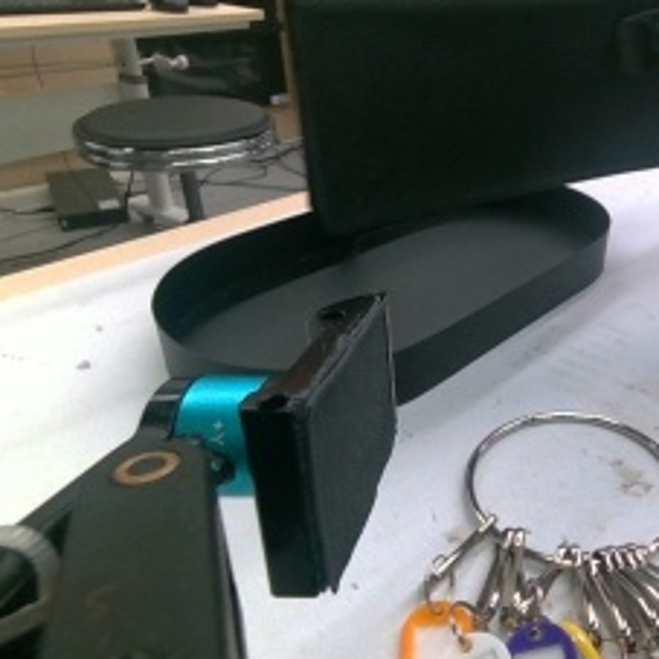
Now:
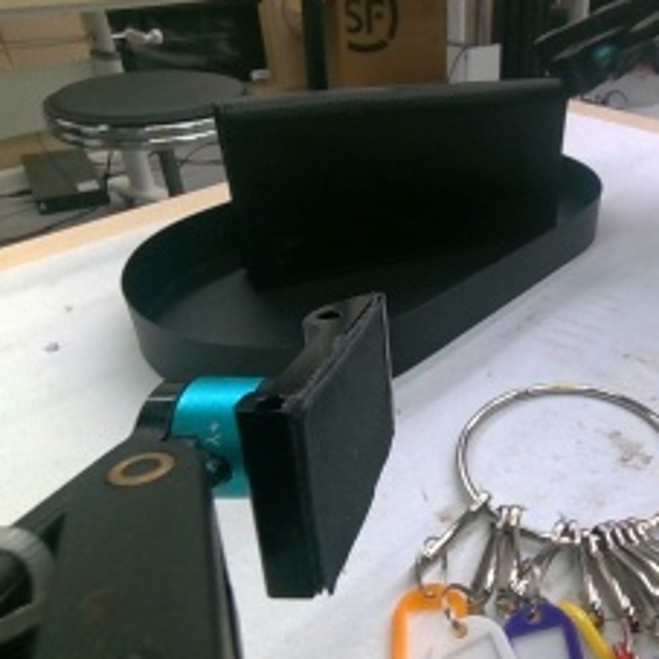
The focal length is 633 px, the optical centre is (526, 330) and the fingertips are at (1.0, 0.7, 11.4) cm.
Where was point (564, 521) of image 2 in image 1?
[566, 544]
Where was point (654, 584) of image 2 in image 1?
[651, 608]
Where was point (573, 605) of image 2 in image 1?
[573, 625]
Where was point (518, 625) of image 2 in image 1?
[520, 642]
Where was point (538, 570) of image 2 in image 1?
[540, 590]
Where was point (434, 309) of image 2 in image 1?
[448, 331]
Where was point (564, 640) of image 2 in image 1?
[564, 657]
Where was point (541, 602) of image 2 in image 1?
[543, 621]
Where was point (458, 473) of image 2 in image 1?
[466, 495]
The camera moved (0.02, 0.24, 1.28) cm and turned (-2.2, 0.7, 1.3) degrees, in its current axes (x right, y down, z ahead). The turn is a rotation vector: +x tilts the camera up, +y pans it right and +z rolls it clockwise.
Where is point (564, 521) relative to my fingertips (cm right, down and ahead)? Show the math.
Match in image 1: (566, 544)
Lens distortion: small
With the camera's turn undone = (566, 544) rotated by (2.2, -0.7, -1.3) degrees = (562, 516)
Disparity in y = 516 - 521 = -5 px, too small to triangulate
Depth ≈ 21.0 cm
Right of the camera = (x - centre x) · depth / focal length = (564 - 526) · 21.0 / 633 = 1.3 cm
Down from the camera = (y - centre y) · depth / focal length = (521 - 330) · 21.0 / 633 = 6.3 cm
From the fingertips = (right, down, depth) - fingertips = (1.3, 6.3, 21.0) - (1.0, 0.7, 11.4) = (0.3, 5.6, 9.6) cm
Between the fingers? no
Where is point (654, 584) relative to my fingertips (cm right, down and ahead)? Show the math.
Match in image 1: (651, 608)
Lens distortion: small
With the camera's turn undone = (651, 608) rotated by (2.2, -0.7, -1.3) degrees = (647, 576)
Disparity in y = 576 - 584 = -8 px, too small to triangulate
Depth ≈ 19.0 cm
Right of the camera = (x - centre x) · depth / focal length = (654 - 526) · 19.0 / 633 = 3.8 cm
Down from the camera = (y - centre y) · depth / focal length = (584 - 330) · 19.0 / 633 = 7.6 cm
From the fingertips = (right, down, depth) - fingertips = (3.8, 7.6, 19.0) - (1.0, 0.7, 11.4) = (2.8, 6.9, 7.6) cm
Between the fingers? no
